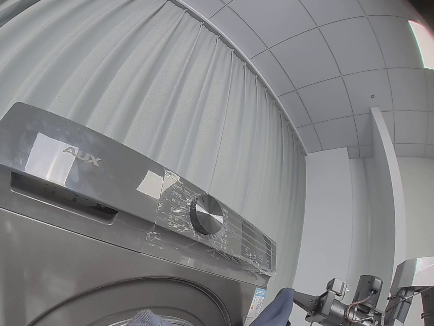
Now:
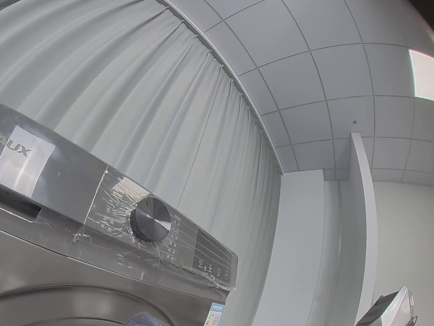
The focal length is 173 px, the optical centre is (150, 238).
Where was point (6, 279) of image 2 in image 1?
[85, 278]
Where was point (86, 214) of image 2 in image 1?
[155, 213]
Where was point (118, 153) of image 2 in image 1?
[147, 146]
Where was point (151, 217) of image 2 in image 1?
[207, 212]
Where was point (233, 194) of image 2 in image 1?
[260, 180]
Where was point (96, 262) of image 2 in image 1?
[164, 256]
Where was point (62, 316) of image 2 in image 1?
[134, 308]
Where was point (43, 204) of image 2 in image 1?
[118, 207]
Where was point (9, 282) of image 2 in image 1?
[88, 280]
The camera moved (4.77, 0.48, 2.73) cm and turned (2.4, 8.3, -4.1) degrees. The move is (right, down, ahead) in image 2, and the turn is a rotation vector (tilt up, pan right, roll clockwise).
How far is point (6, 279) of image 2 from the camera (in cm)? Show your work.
In image 1: (85, 278)
Lens distortion: too large to triangulate
Estimated depth ≈ 14.5 cm
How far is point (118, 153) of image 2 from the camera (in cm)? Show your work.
In image 1: (147, 146)
Lens distortion: too large to triangulate
Estimated depth ≈ 76.4 cm
